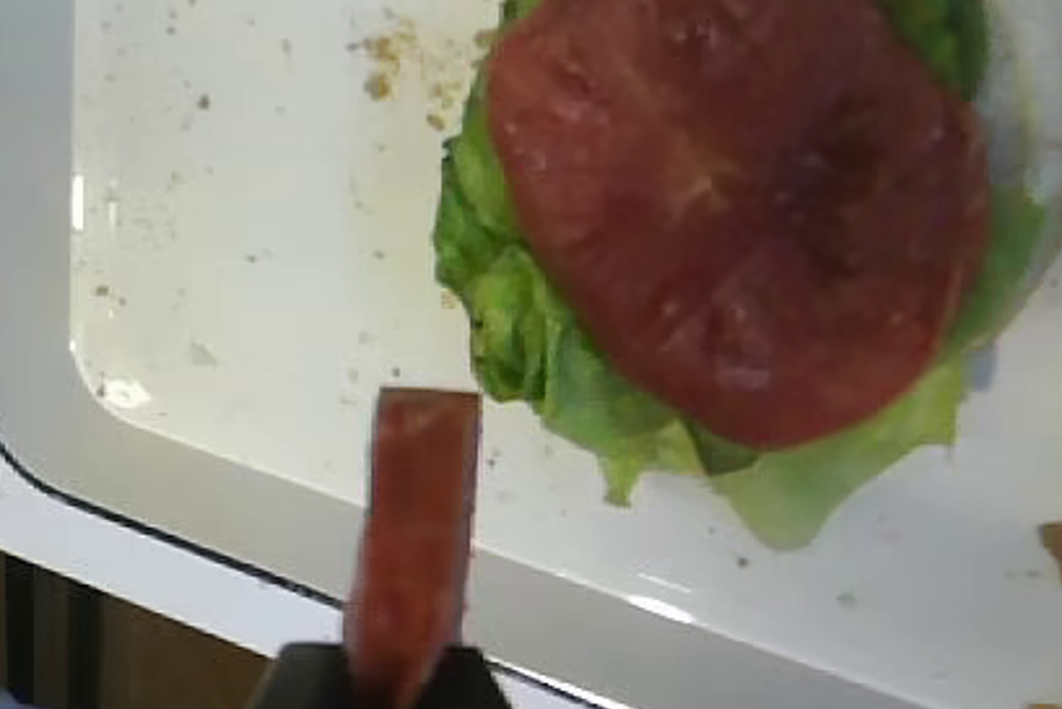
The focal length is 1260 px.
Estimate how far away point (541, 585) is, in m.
0.256
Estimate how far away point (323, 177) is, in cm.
25.3
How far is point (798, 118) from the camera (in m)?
0.184
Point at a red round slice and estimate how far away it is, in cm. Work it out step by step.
Location: (751, 193)
Edge pixels: (568, 302), (912, 55)
Size in pixels = √((912 − 568)² + (302 − 55)²) = 423 px
True size ≈ 6.0 cm
Distance = focal length × true size / size in pixels = 1260 × 6.0 / 423 = 17.9 cm
